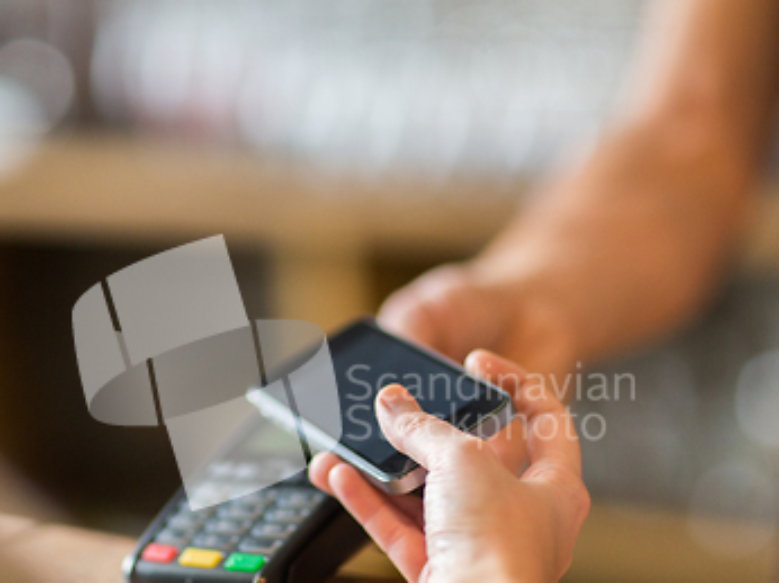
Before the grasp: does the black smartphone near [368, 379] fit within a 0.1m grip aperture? yes
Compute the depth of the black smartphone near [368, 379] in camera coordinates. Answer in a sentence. From the viewpoint of this photo, the black smartphone near [368, 379] is 71.3cm away.
